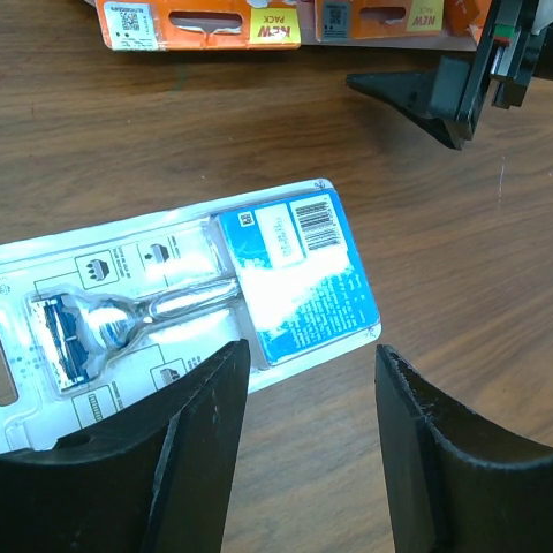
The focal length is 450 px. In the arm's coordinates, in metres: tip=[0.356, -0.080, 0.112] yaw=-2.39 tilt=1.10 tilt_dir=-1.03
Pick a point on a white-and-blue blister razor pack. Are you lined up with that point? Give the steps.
White-and-blue blister razor pack: pixel (104, 311)
Where the gripper would land if lowered vertically: (243, 362)
Offset right in the picture ≈ -0.068 m
Offset up in the picture ≈ 0.021 m
Picture right, in the arm's axes = (cos(yaw), sin(yaw)) = (cos(-2.39), sin(-2.39)) = (-0.731, -0.683)
Picture up, in the arm's axes = (-sin(yaw), cos(yaw)) = (0.683, -0.731)
Move = offset right × picture right + offset up × picture up = -0.068 × (-0.731, -0.683) + 0.021 × (0.683, -0.731) = (0.064, 0.031) m
New position = tip + move = (0.356, -0.080) + (0.064, 0.031) = (0.420, -0.049) m
Distance to move = √(0.064² + 0.031²) = 0.071 m
Lined up (within 0.02 m)? 0.071 ≥ 0.02, so no
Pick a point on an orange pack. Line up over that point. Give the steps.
Orange pack: pixel (158, 23)
Where the gripper would land if lowered vertically: (243, 362)
Offset right in the picture ≈ -0.058 m
Offset up in the picture ≈ 0.153 m
Picture right, in the arm's axes = (cos(yaw), sin(yaw)) = (cos(-2.39), sin(-2.39)) = (-0.731, -0.683)
Picture up, in the arm's axes = (-sin(yaw), cos(yaw)) = (0.683, -0.731)
Move = offset right × picture right + offset up × picture up = -0.058 × (-0.731, -0.683) + 0.153 × (0.683, -0.731) = (0.147, -0.072) m
New position = tip + move = (0.356, -0.080) + (0.147, -0.072) = (0.503, -0.152) m
Distance to move = √(0.147² + (-0.072)²) = 0.164 m
Lined up before moving (within 0.02 m)? 0.164 ≥ 0.02, so no
